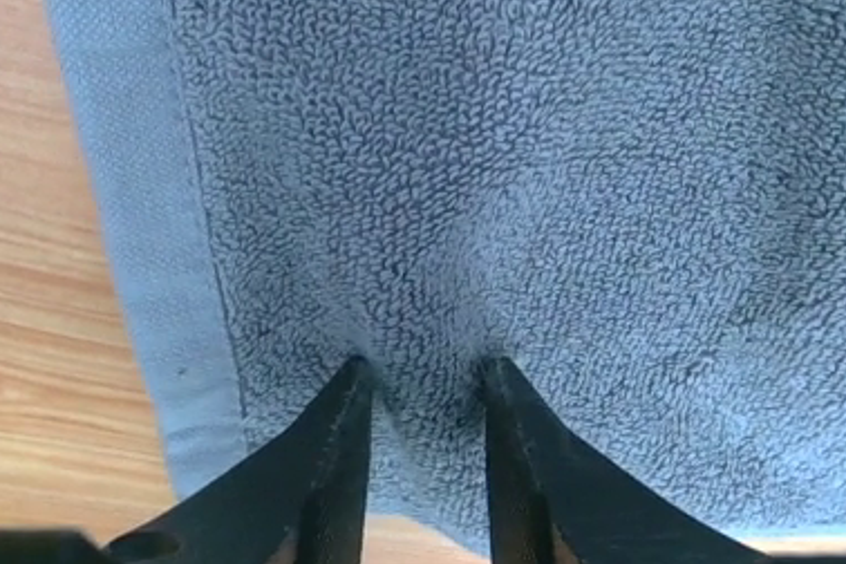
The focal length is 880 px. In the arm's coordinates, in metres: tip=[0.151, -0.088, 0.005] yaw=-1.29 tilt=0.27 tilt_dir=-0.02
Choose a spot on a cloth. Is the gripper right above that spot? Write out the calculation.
Cloth: at (674, 63)
Going straight down, the gripper lands at: (427, 381)
Gap right in the picture ≈ 0.033 m
Gap up in the picture ≈ 0.057 m
Picture right, in the arm's axes = (cos(yaw), sin(yaw)) = (cos(-1.29), sin(-1.29)) = (0.277, -0.961)
Picture up, in the arm's axes = (-sin(yaw), cos(yaw)) = (0.961, 0.277)
Move = gap right × picture right + gap up × picture up = 0.033 × (0.277, -0.961) + 0.057 × (0.961, 0.277) = (0.064, -0.016) m
Target = tip + move = (0.151, -0.088) + (0.064, -0.016) = (0.215, -0.104) m
Distance to move = √(0.064² + (-0.016)²) = 0.066 m
Lined up (within 0.02 m)? 0.066 ≥ 0.02, so no
